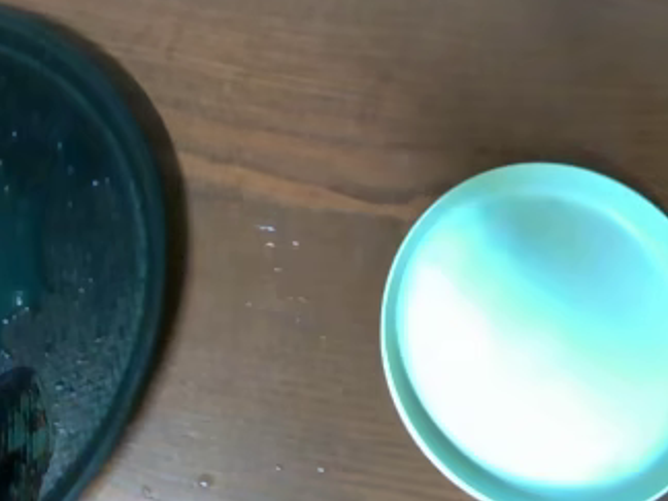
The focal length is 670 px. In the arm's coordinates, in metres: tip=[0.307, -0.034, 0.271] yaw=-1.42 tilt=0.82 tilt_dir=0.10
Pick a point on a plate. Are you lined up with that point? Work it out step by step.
Plate: at (555, 337)
Spot straight below the gripper: (342, 450)
Gap right in the image ≈ 0.116 m
Gap up in the image ≈ 0.059 m
Image right, in the arm's axes = (cos(yaw), sin(yaw)) = (cos(-1.42), sin(-1.42)) = (0.150, -0.989)
Image up, in the arm's axes = (-sin(yaw), cos(yaw)) = (0.989, 0.150)
Move = gap right * image right + gap up * image up = 0.116 * (0.150, -0.989) + 0.059 * (0.989, 0.150) = (0.076, -0.106) m
Goal = tip + move = (0.307, -0.034) + (0.076, -0.106) = (0.383, -0.140) m
Distance to move = sqrt(0.076^2 + (-0.106)^2) = 0.130 m
Lined up (within 0.02 m)? 0.130 >= 0.02, so no
